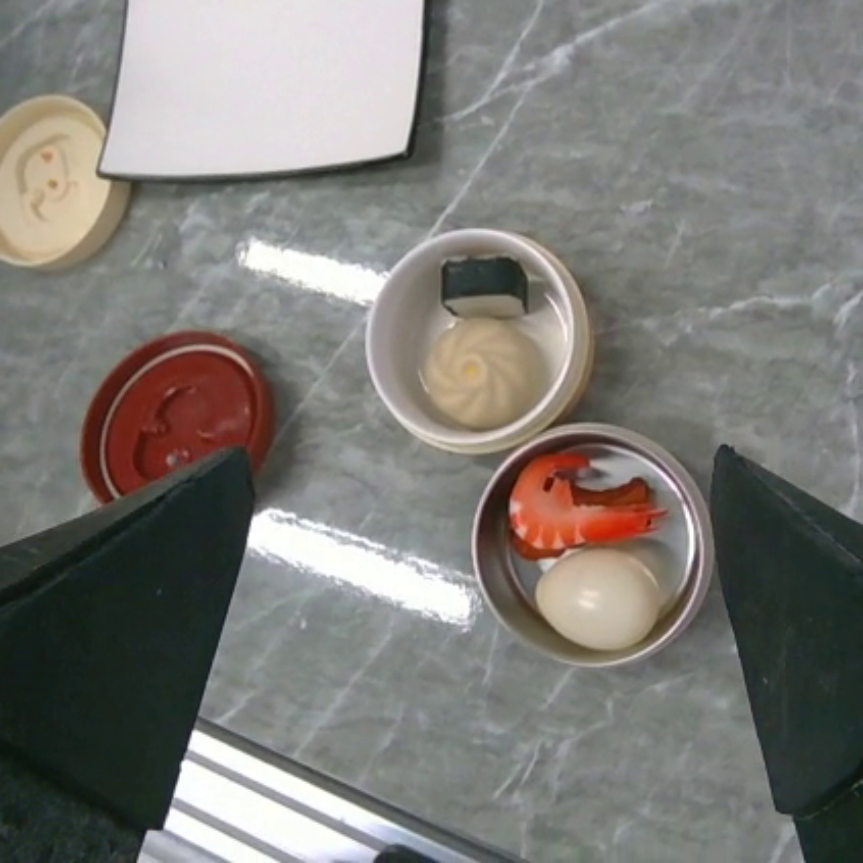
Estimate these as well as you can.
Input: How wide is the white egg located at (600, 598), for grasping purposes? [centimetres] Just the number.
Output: 5.3
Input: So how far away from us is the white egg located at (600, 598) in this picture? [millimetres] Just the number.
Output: 381
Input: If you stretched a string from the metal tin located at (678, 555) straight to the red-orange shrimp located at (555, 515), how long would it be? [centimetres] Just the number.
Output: 6.8
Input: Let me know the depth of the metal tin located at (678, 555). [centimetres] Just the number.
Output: 40.2
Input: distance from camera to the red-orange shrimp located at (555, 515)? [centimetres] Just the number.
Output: 38.9
